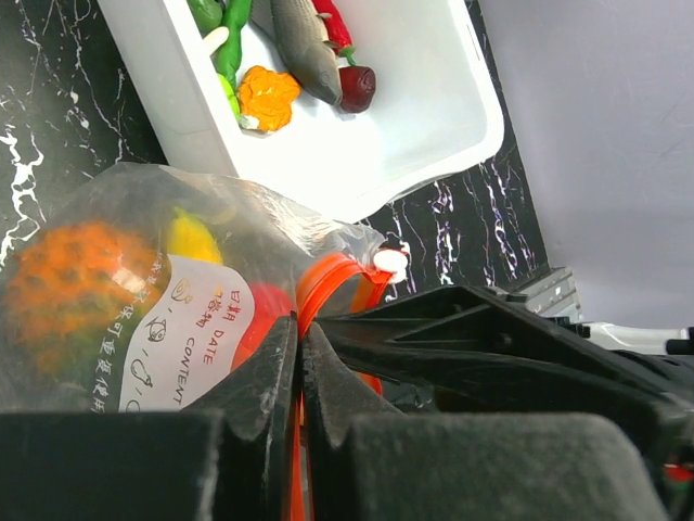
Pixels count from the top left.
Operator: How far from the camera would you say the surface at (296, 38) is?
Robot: 0.467m
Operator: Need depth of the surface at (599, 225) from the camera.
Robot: 0.790m
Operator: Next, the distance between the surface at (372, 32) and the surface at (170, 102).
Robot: 0.275m
